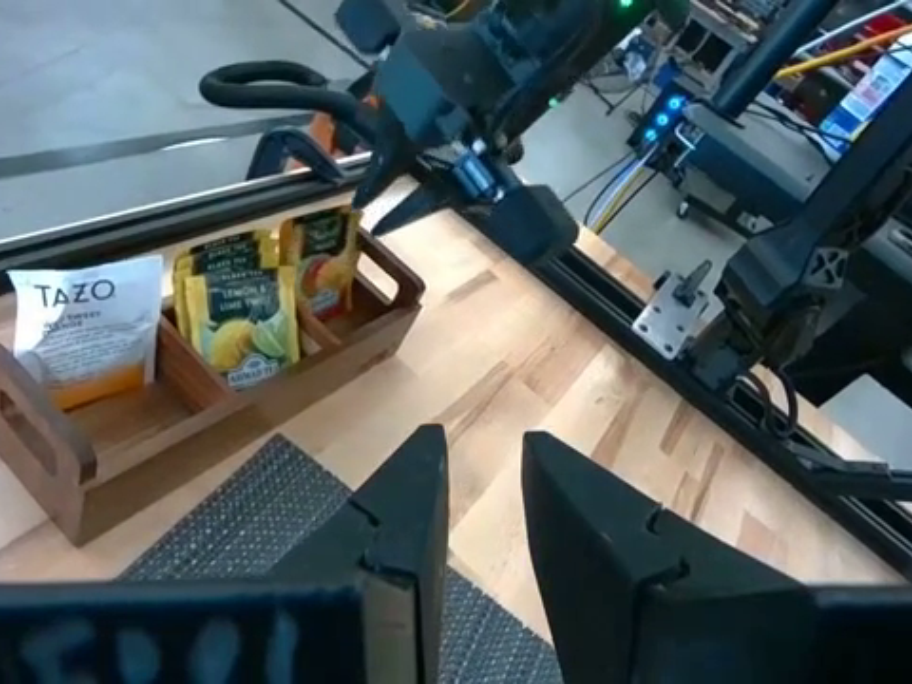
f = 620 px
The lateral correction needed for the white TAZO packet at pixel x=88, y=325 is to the left.
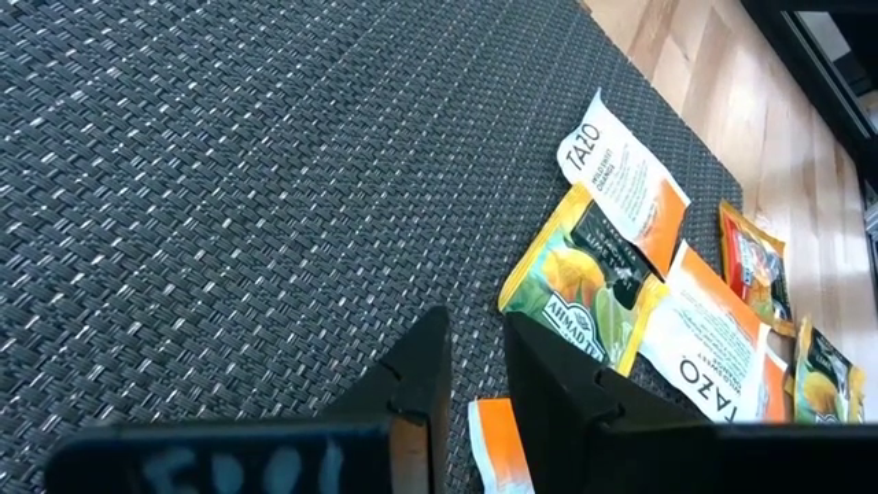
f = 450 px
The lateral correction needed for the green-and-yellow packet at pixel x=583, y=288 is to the right.
